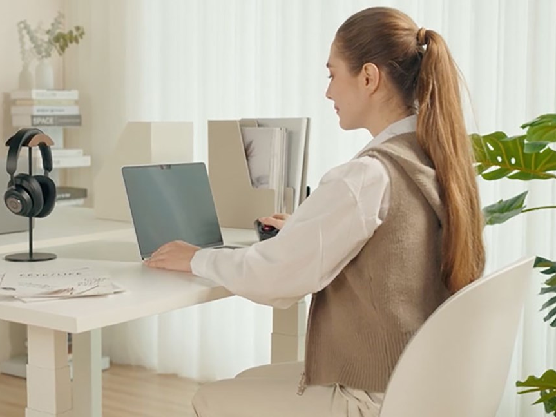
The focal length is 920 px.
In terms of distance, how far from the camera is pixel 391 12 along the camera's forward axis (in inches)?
70.5

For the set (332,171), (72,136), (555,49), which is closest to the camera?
(332,171)

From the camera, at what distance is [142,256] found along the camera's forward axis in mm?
2110

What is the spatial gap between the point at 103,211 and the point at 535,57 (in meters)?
1.53

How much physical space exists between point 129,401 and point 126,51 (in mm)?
1557

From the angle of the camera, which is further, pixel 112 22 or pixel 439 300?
pixel 112 22

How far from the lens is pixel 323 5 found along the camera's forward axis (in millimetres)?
3552

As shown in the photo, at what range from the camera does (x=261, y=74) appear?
3.75 meters

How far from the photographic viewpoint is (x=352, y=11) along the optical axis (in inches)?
138

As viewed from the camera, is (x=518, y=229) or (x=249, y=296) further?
(x=518, y=229)

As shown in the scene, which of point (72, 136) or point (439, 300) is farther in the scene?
point (72, 136)

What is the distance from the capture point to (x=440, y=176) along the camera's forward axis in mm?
1713

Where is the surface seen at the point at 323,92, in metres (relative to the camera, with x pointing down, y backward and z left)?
(-0.45, -3.59, -0.18)

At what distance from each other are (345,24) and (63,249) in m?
1.08

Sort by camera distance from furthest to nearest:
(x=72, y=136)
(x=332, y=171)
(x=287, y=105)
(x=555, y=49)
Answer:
(x=72, y=136)
(x=287, y=105)
(x=555, y=49)
(x=332, y=171)

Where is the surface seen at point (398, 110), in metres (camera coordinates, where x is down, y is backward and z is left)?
(-0.19, -1.81, -0.24)

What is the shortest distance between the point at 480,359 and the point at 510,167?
3.31 feet

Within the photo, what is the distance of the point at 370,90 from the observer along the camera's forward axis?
70.8 inches

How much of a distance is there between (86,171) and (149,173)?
227 centimetres

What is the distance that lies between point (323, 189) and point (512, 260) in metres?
1.74

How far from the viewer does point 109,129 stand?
13.9ft

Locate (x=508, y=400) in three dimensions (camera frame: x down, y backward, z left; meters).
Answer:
(0.68, -3.27, -0.81)

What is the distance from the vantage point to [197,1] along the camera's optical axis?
3889mm
